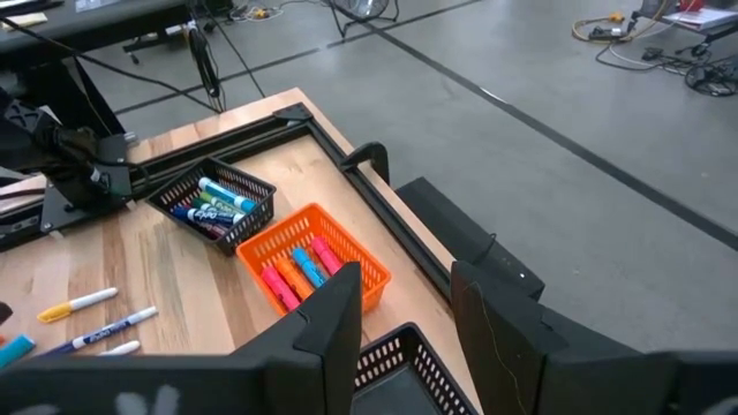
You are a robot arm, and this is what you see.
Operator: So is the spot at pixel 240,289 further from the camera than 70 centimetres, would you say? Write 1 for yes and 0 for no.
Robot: 0
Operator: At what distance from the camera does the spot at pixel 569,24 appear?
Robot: Around 290 centimetres.
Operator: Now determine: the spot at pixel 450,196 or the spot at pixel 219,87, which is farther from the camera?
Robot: The spot at pixel 450,196.
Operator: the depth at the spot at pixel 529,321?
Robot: Around 7 centimetres.
